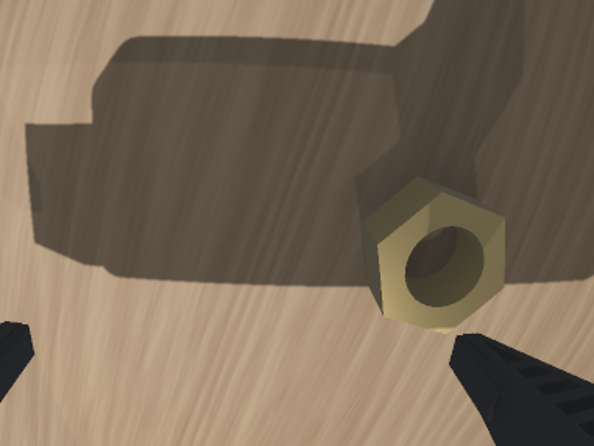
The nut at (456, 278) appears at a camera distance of 0.14 meters.
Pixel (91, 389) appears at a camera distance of 0.15 meters.
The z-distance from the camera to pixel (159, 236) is 0.14 meters.
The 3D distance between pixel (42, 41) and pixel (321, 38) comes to 0.08 meters.
